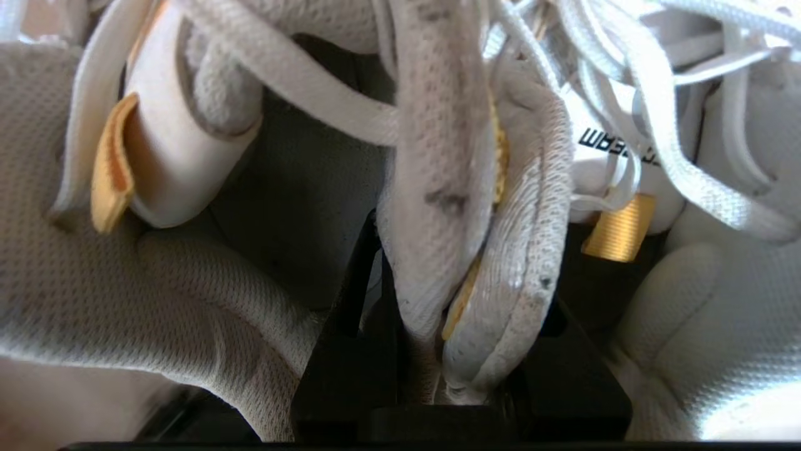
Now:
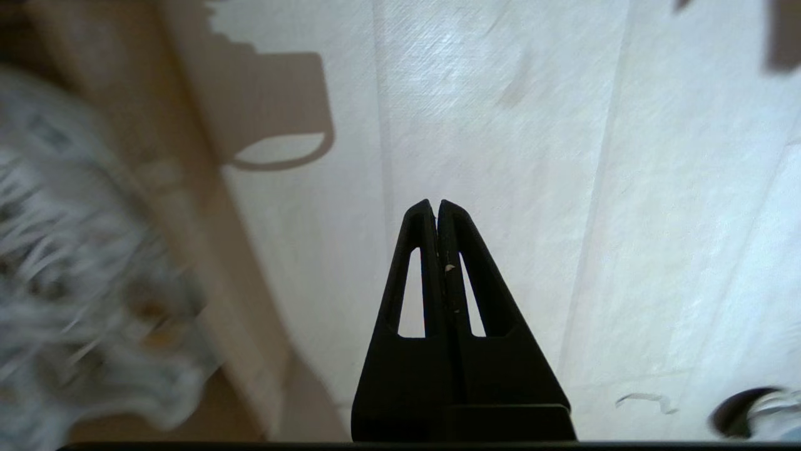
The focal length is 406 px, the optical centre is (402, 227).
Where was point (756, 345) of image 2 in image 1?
out of view
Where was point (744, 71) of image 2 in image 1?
out of view
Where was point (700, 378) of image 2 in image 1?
out of view
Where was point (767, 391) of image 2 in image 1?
out of view
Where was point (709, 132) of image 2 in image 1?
out of view
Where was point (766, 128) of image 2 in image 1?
out of view
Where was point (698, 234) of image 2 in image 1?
out of view
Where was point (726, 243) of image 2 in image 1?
out of view
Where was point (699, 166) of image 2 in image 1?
out of view
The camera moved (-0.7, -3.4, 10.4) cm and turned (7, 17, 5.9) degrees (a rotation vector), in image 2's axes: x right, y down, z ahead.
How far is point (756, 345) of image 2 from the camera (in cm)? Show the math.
Match in image 1: out of view, so can't triangulate
Estimated depth ≈ 52.6 cm
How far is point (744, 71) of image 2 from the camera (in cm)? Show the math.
Match in image 1: out of view, so can't triangulate
Estimated depth ≈ 33.9 cm
